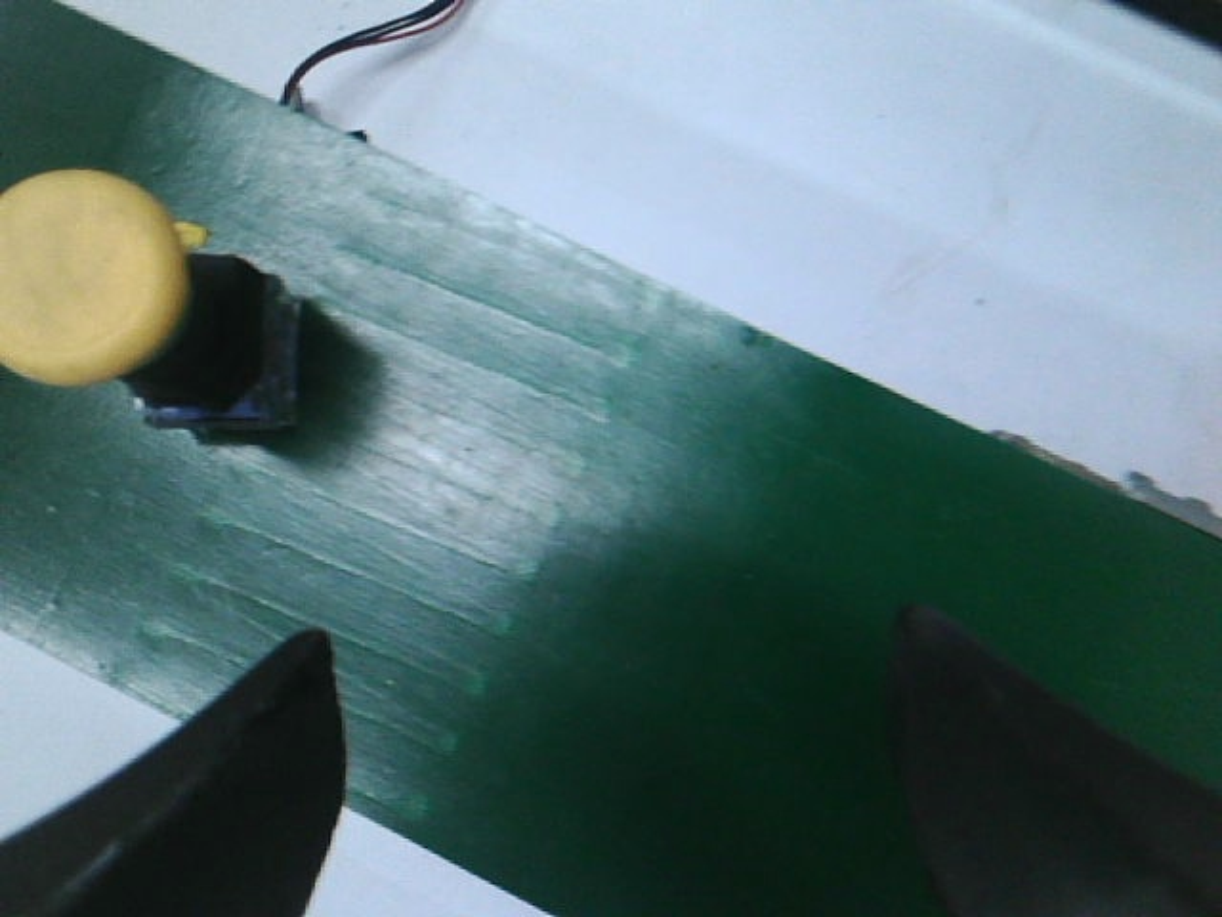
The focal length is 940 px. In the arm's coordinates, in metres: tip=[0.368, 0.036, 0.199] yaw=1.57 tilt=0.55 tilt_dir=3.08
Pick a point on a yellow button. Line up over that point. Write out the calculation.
Yellow button: pixel (96, 287)
Where the gripper would land: (609, 658)
Error right in the image ~ -0.083 m
Error up in the image ~ 0.064 m
Image right, in the arm's axes = (cos(yaw), sin(yaw)) = (cos(1.57), sin(1.57)) = (0.001, 1.000)
Image up, in the arm's axes = (-sin(yaw), cos(yaw)) = (-1.000, 0.001)
Move = error right * image right + error up * image up = -0.083 * (0.001, 1.000) + 0.064 * (-1.000, 0.001) = (-0.064, -0.083) m
Target = tip + move = (0.368, 0.036) + (-0.064, -0.083) = (0.304, -0.047) m
Length of the move = sqrt((-0.064)**2 + (-0.083)**2) = 0.105 m
Lined up already (within 0.02 m)? 0.105 >= 0.02, so no
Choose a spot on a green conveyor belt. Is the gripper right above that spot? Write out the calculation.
Green conveyor belt: pixel (608, 539)
Where the gripper would land: (609, 658)
Error right in the image ~ 0.001 m
Error up in the image ~ 0.028 m
Image right, in the arm's axes = (cos(yaw), sin(yaw)) = (cos(1.57), sin(1.57)) = (0.001, 1.000)
Image up, in the arm's axes = (-sin(yaw), cos(yaw)) = (-1.000, 0.001)
Move = error right * image right + error up * image up = 0.001 * (0.001, 1.000) + 0.028 * (-1.000, 0.001) = (-0.028, 0.001) m
Target = tip + move = (0.368, 0.036) + (-0.028, 0.001) = (0.340, 0.037) m
Length of the move = sqrt((-0.028)**2 + 0.001**2) = 0.028 m
Lined up (within 0.02 m)? 0.028 >= 0.02, so no
